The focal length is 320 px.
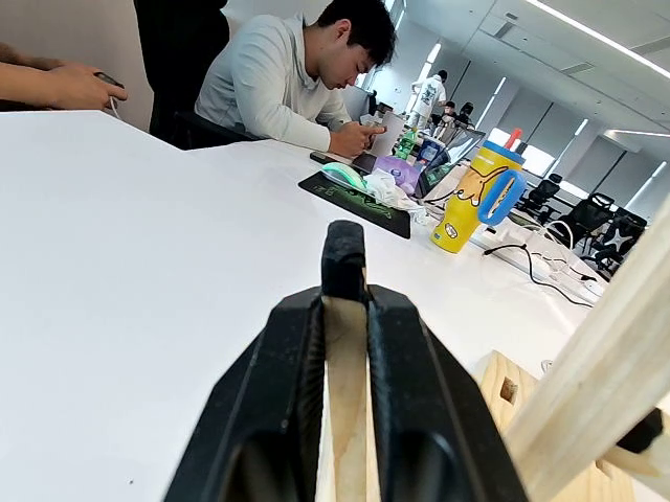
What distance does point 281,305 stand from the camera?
8.3cm

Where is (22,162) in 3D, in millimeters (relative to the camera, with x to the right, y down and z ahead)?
(-311, -109, 305)

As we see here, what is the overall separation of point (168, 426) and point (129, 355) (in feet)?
0.175

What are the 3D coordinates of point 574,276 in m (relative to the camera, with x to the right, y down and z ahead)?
(0.687, 0.006, 0.941)

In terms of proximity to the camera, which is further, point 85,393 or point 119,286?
point 119,286

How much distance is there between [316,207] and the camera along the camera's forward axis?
54.8 centimetres

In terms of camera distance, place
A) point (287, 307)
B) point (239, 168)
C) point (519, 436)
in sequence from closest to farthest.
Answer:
1. point (287, 307)
2. point (519, 436)
3. point (239, 168)

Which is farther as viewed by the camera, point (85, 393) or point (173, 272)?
point (173, 272)

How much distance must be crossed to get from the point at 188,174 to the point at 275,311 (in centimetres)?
43.3

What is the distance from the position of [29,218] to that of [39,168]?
0.311ft

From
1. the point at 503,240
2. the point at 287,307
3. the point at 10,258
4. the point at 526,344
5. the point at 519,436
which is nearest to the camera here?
the point at 287,307

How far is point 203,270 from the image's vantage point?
285 millimetres

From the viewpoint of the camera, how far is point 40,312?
191 millimetres

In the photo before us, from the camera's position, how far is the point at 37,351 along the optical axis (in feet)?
0.564

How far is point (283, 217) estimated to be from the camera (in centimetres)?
45.6

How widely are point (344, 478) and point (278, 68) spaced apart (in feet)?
3.288

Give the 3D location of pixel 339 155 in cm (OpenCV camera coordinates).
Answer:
(-0.7, -38.0, 100.9)

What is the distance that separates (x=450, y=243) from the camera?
0.646 m

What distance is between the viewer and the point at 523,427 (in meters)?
0.120

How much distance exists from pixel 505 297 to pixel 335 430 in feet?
1.784

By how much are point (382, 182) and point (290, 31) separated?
0.599 meters

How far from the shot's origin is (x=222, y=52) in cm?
97.3
